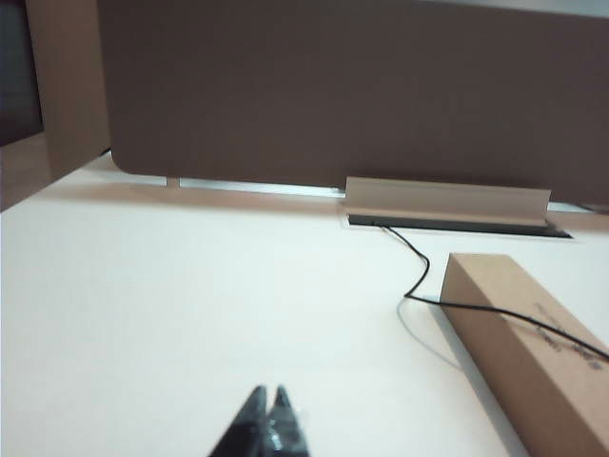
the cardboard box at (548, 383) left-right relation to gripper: Right.
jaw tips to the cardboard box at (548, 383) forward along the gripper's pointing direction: 14.2 cm.
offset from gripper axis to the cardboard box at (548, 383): 16.6 cm right, 15.2 cm down.
